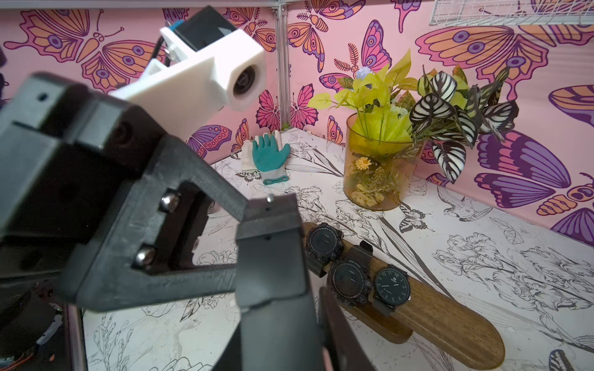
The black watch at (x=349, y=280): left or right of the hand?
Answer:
Right.
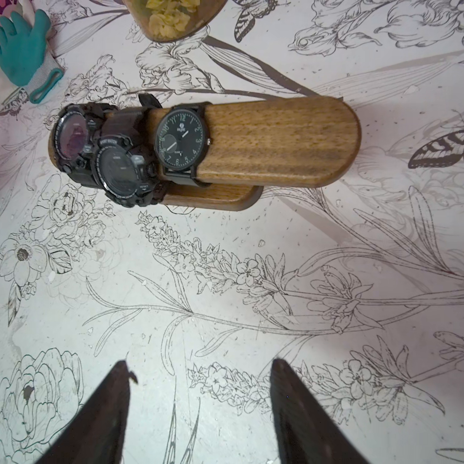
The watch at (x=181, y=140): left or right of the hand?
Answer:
Left.
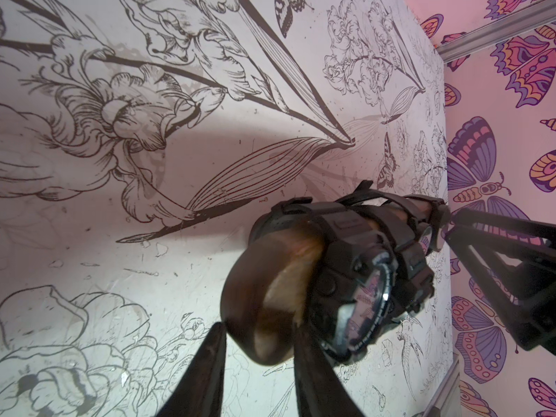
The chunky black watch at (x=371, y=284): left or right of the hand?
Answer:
Right.
